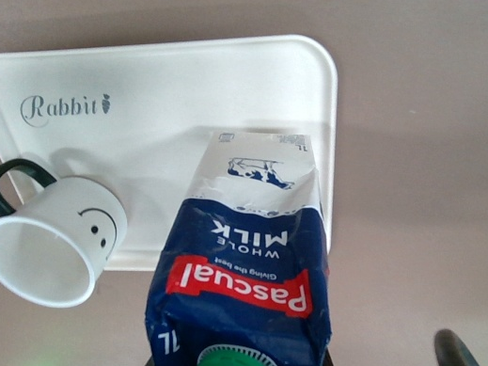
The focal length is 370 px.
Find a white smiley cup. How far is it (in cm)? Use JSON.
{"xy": [47, 250], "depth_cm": 34.5}
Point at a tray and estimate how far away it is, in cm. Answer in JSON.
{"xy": [124, 117], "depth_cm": 31.6}
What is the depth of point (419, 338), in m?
0.44
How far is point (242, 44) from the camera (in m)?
0.28
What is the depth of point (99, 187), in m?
0.35
